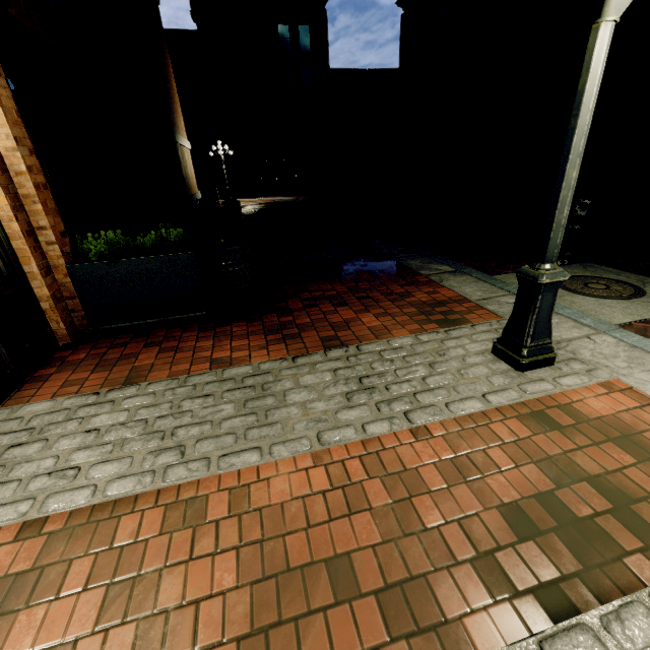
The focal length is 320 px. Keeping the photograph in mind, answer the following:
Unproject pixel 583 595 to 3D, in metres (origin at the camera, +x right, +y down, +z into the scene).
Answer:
(1.13, 1.18, 1.42)

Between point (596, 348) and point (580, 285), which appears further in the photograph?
point (580, 285)

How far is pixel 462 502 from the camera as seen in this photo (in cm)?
183

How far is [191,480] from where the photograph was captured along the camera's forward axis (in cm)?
206

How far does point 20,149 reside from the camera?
337 cm

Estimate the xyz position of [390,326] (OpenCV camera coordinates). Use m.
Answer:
(0.77, 0.02, 3.84)

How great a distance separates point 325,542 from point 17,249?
4.20 meters

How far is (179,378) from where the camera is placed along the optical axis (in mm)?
3076

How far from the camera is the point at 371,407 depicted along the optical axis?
100 inches

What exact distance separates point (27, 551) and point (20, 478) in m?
0.61

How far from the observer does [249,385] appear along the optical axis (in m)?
2.91

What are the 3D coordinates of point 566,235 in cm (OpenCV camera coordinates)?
(599, -223, 807)

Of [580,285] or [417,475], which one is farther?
[580,285]

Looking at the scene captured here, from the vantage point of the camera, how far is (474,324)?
3717 mm

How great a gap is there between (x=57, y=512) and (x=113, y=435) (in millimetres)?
608

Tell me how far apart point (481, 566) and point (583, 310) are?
3904mm

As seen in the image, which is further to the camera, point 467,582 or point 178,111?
point 178,111

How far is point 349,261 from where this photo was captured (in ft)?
21.5

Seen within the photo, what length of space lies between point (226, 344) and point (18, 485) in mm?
1979

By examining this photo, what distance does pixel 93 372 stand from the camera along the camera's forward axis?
3.32 metres

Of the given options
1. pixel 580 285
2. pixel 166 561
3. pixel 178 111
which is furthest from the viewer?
pixel 178 111

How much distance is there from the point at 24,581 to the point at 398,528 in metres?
1.88

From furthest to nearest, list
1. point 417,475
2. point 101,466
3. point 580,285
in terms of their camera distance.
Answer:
1. point 580,285
2. point 101,466
3. point 417,475
